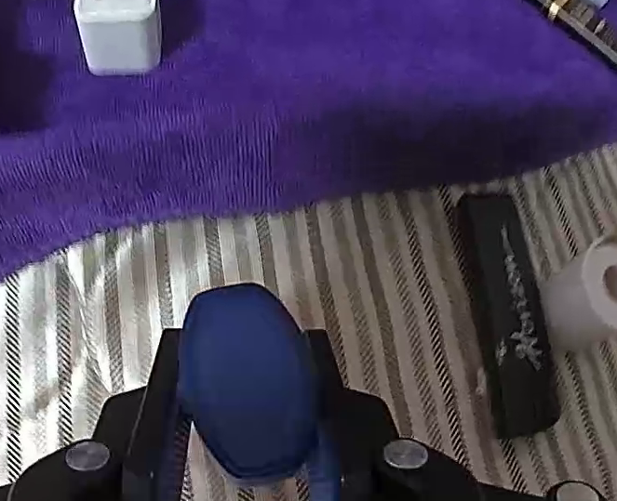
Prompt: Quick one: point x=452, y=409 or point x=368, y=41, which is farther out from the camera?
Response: point x=368, y=41

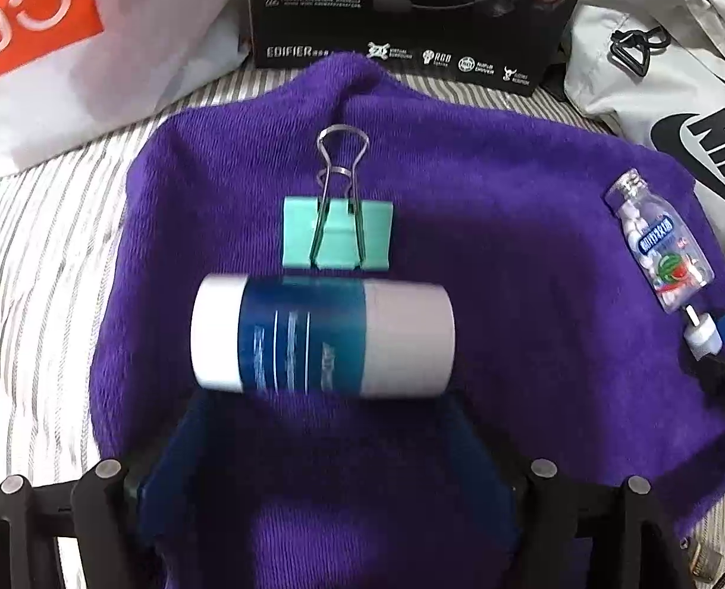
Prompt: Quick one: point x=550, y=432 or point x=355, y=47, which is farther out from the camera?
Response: point x=355, y=47

